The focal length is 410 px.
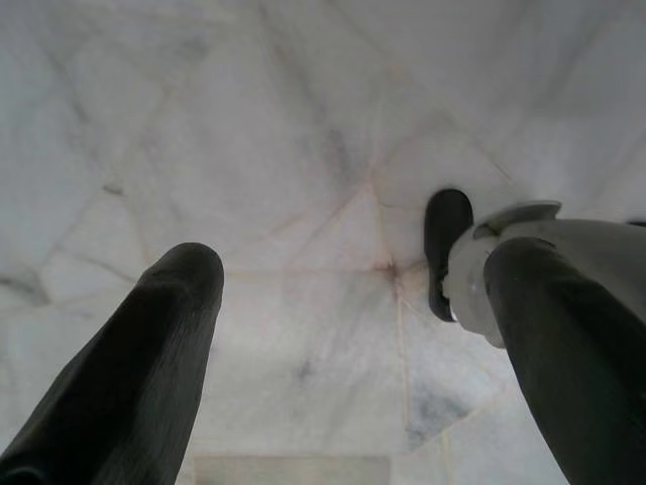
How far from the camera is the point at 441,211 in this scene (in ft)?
1.88

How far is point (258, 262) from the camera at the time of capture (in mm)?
625

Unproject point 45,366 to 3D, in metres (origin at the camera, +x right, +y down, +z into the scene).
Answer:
(-0.469, 0.210, 0.683)

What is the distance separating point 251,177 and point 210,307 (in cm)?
53.6

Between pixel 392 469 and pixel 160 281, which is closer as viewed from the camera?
pixel 160 281

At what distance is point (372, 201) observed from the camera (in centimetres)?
59.7

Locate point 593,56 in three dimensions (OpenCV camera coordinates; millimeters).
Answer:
(358, -248, 548)

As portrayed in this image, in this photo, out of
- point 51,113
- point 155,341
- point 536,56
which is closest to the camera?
point 155,341

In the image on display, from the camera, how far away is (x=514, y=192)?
0.58 m

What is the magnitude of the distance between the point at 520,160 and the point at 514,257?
1.778 ft

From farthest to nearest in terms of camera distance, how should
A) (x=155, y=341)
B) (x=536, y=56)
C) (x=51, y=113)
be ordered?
(x=51, y=113) → (x=536, y=56) → (x=155, y=341)

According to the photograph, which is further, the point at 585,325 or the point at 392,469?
the point at 392,469

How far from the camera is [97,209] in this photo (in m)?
0.64

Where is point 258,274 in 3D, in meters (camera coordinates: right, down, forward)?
(-0.102, 0.051, 0.628)

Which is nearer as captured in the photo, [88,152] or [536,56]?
[536,56]

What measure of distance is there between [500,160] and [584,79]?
151mm

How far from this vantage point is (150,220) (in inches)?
24.94

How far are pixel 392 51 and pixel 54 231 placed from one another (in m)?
0.58

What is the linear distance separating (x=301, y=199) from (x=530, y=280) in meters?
0.53

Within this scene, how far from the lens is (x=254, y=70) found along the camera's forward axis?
58.6 centimetres

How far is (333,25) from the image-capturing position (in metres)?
0.57

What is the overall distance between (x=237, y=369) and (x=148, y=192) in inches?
12.11

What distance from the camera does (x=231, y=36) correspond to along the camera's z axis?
0.58 meters
